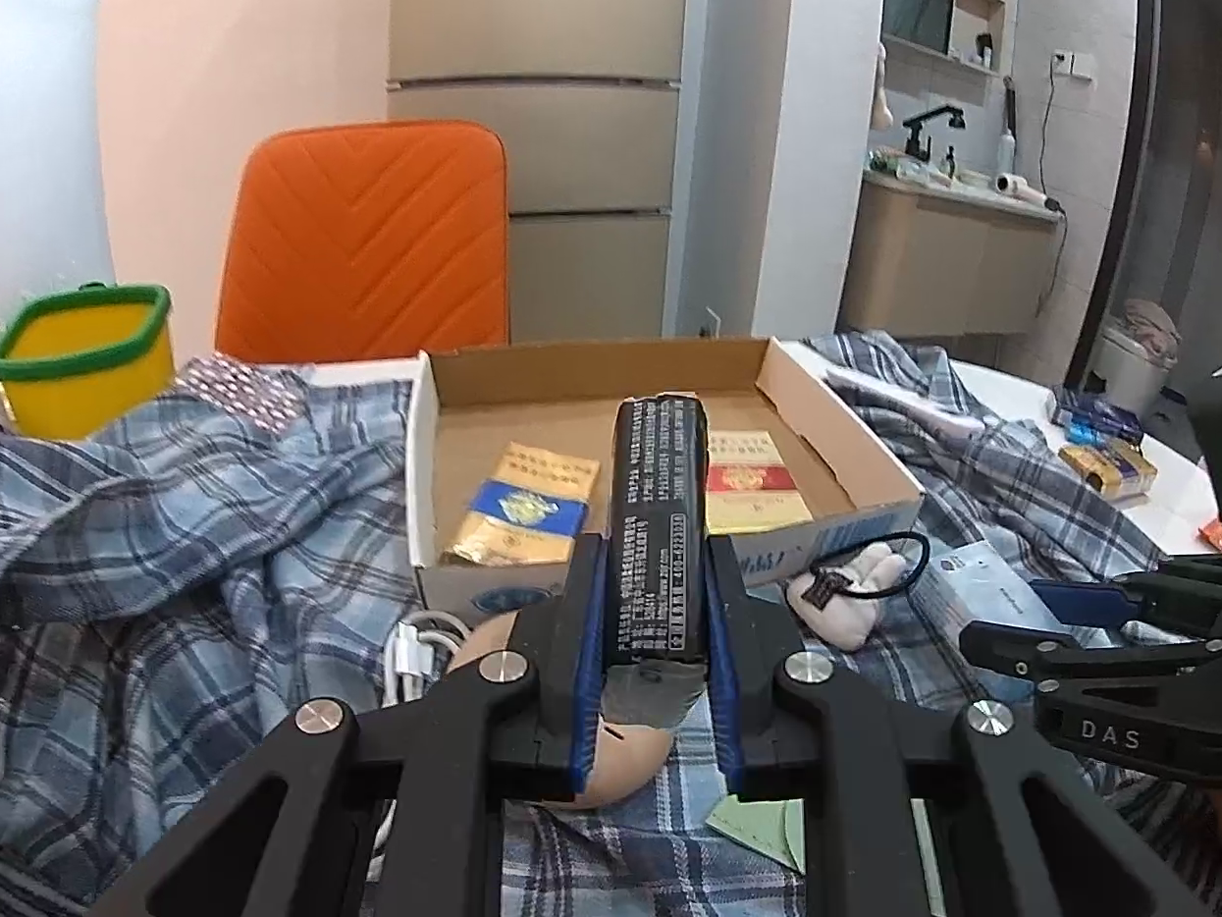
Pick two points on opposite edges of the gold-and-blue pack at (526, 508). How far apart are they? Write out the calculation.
True span ≈ 5.3 cm
Edges: (474, 495), (582, 524)
Span in the image = √((582 − 474)² + (524 − 495)²) = 112 px
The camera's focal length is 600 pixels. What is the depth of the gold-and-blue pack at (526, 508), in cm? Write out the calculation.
Depth = focal length × true span / span in the image = 600 × 5.3 / 112 = 28.4 cm
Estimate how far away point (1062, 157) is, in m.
1.539
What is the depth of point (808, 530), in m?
0.255
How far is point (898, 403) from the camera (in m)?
0.389
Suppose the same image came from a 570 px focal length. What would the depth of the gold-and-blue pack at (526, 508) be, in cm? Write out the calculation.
Depth = focal length × true span / span in the image = 570 × 5.3 / 112 = 27.0 cm
